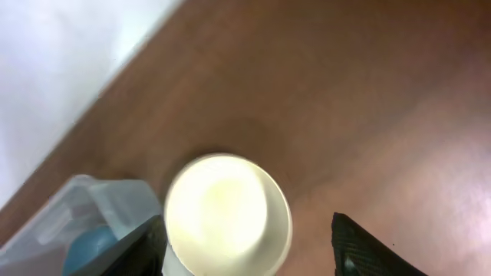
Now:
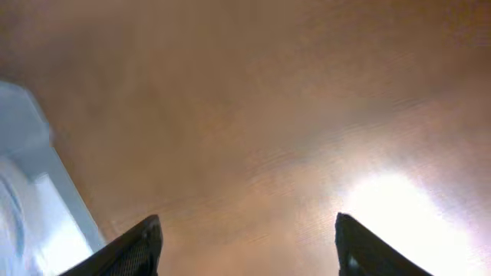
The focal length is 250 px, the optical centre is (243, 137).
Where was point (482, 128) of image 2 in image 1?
[488, 95]
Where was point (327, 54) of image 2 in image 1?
[318, 85]
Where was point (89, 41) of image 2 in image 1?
[156, 135]
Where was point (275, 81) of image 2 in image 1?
[285, 119]
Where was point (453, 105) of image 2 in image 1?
[448, 85]
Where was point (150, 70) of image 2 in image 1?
[197, 140]
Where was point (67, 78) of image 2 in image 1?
[150, 163]
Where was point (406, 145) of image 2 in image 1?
[416, 133]
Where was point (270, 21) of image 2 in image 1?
[267, 78]
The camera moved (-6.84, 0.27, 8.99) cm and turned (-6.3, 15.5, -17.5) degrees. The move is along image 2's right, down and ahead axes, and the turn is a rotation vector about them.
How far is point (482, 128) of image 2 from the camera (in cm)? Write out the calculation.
Same point in image 1: (488, 95)
Lens distortion: small
Without the rotation = (488, 95) rotated by (6.3, -15.5, 17.5) degrees = (388, 131)
Shift in x = 388 − 482 = -94 px
Pixels from centre = 388 − 243 = 145 px
Depth = (focal length × move right − pixels from centre × move ahead) ÷ shift = (250 × (-6.84) − 145 × 8.99) ÷ (-94) = (-1710 − 1303.55) ÷ (-94) = -3013.55 ÷ (-94) = 32.1 cm
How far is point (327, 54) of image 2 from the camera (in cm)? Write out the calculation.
Same point in image 1: (318, 85)
Lens distortion: small
Without the rotation = (318, 85) rotated by (6.3, -15.5, 17.5) degrees = (266, 74)
Shift in x = 266 − 327 = -61 px
Pixels from centre = 266 − 243 = 23 px
Depth = (focal length × move right − pixels from centre × move ahead) ÷ shift = (250 × (-6.84) − 23 × 8.99) ÷ (-61) = (-1710 − 206.77) ÷ (-61) = -1916.77 ÷ (-61) = 31.4 cm
